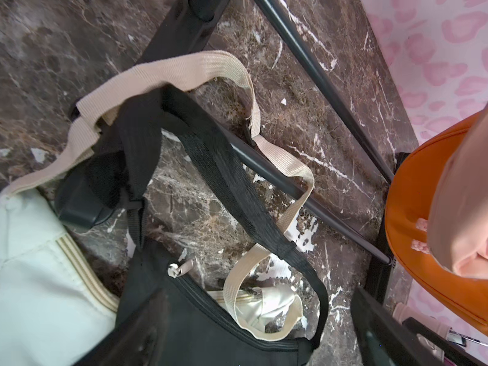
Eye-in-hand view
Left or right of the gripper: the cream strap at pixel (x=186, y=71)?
Left
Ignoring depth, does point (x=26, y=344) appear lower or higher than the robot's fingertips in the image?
Lower
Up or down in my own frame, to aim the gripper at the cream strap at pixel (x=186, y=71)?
Up
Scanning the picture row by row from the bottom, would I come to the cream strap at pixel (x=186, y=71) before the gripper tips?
No
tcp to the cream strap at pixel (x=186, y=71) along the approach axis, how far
Approx. 0.133 m
